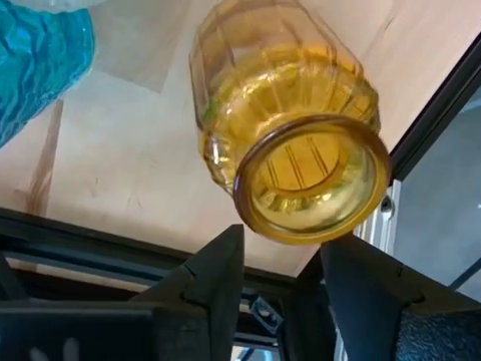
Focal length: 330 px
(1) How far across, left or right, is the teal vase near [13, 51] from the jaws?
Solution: 80 mm to the left
